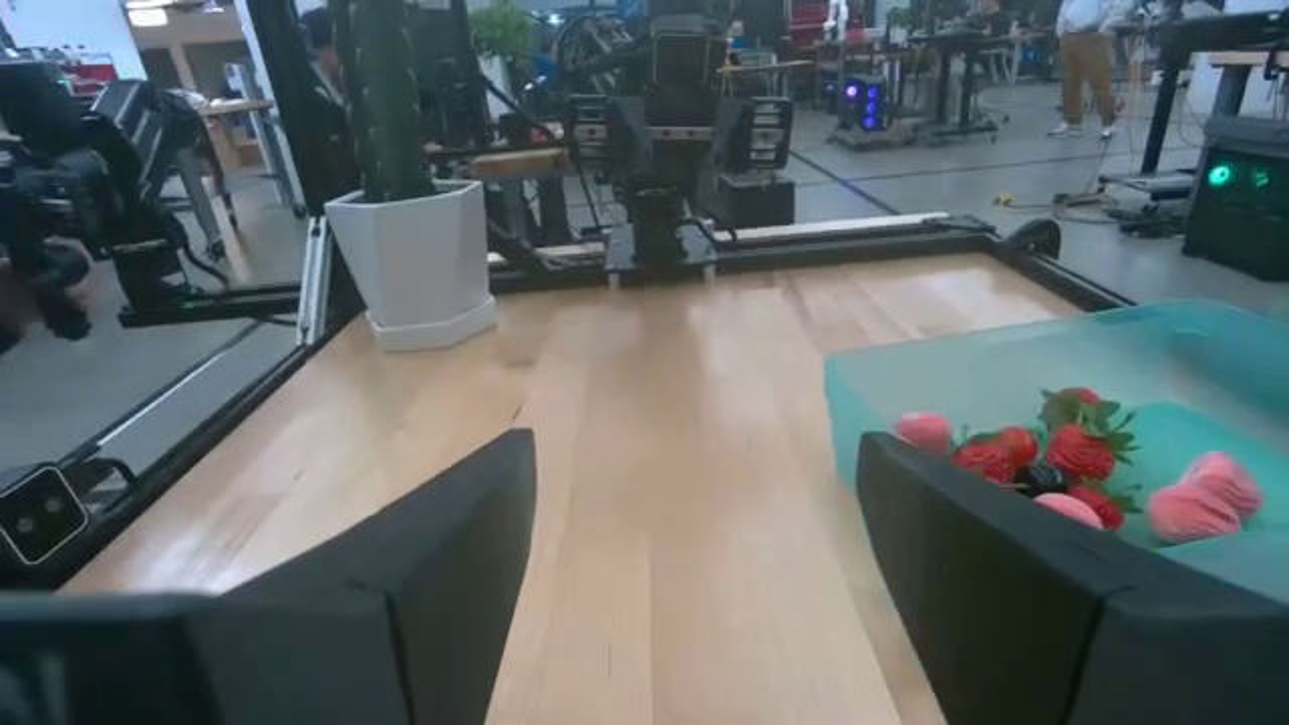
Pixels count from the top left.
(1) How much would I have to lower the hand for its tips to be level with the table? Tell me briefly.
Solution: The tips are 17.3 centimetres up.
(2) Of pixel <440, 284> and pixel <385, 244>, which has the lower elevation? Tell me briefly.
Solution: Pixel <440, 284> is lower.
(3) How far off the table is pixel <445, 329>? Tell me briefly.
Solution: It's 1.7 centimetres up.
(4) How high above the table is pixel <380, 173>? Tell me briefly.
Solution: Its height is 16.0 centimetres.
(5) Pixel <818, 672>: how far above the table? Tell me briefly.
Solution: It's 0.0 centimetres up.
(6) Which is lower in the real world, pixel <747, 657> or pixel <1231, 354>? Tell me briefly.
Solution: Pixel <747, 657> is lower.
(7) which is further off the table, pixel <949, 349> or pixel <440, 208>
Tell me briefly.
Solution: It's pixel <440, 208>.
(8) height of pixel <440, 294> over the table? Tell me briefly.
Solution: Its height is 4.9 centimetres.
